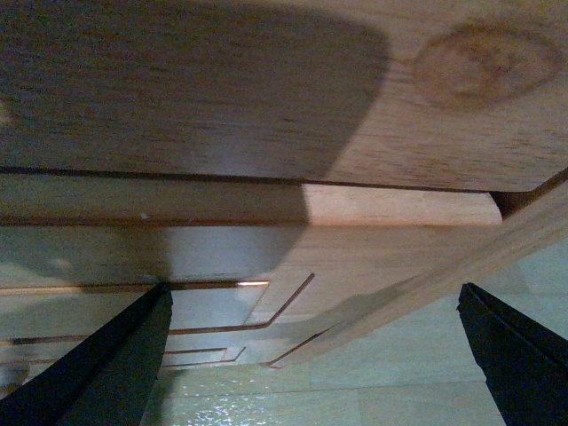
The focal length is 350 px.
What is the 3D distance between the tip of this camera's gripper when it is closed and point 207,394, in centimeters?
37.9

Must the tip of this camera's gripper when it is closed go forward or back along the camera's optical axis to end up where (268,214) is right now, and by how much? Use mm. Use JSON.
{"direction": "back", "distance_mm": 31}

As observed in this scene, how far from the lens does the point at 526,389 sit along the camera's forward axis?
0.254ft

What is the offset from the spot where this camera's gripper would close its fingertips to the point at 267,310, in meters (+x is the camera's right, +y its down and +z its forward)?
(-0.014, 0.013, 0.035)

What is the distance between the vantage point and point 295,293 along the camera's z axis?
0.12 meters

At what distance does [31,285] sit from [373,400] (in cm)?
45.7

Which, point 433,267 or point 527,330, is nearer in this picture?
point 527,330

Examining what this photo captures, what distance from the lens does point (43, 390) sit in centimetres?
6.2

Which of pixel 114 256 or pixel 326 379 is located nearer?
pixel 114 256

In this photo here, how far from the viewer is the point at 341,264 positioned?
9.8 centimetres

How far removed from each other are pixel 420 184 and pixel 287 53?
4.4cm

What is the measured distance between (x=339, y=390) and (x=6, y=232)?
459mm

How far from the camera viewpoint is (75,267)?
81 millimetres

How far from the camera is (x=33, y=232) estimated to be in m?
0.06

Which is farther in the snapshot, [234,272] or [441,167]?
[234,272]

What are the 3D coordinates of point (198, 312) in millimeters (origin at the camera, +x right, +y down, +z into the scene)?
(-31, 34, 126)

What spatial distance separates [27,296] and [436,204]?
10.6 cm

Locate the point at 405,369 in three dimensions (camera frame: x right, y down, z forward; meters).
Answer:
(0.164, 0.207, 0.476)

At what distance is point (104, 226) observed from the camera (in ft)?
0.21

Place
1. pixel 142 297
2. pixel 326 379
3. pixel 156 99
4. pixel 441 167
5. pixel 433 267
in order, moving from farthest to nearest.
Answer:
pixel 326 379, pixel 433 267, pixel 142 297, pixel 441 167, pixel 156 99

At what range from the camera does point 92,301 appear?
0.331ft

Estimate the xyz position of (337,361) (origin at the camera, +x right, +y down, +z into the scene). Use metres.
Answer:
(0.070, 0.189, 0.461)

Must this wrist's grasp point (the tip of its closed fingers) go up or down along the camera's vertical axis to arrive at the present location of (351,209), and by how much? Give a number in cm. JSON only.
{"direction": "up", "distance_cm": 2.4}

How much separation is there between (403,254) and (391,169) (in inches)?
1.41

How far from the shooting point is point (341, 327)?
19.2cm

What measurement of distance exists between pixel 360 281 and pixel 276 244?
1.92 inches

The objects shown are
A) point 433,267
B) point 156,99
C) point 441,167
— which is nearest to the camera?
point 156,99
